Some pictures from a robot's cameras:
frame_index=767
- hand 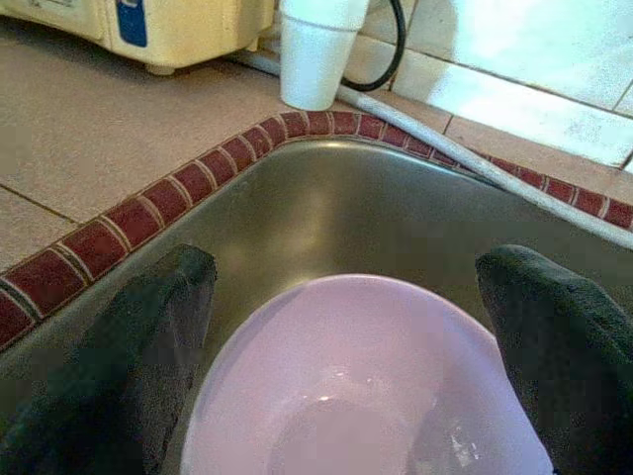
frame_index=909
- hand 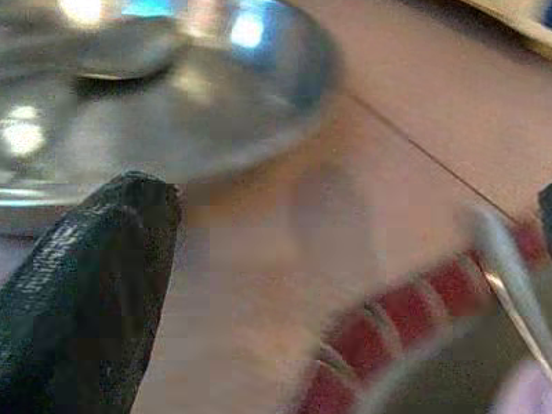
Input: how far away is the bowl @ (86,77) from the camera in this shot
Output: 23.7 cm
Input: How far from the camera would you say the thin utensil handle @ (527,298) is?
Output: 17.9 cm
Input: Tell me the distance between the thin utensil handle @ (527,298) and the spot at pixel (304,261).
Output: 7.5 cm
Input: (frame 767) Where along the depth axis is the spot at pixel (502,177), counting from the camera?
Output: 24.8 cm
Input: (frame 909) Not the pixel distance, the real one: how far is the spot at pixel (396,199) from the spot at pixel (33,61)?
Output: 16.5 cm
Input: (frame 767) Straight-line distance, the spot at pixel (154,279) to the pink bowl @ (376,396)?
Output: 12.2 cm
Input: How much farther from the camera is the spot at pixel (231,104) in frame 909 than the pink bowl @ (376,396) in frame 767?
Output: 6.5 cm
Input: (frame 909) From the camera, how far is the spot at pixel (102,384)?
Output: 7.3 cm
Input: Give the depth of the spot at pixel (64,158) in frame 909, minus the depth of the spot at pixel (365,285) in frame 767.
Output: 3.2 cm
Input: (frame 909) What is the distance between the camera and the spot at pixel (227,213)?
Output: 18.4 cm
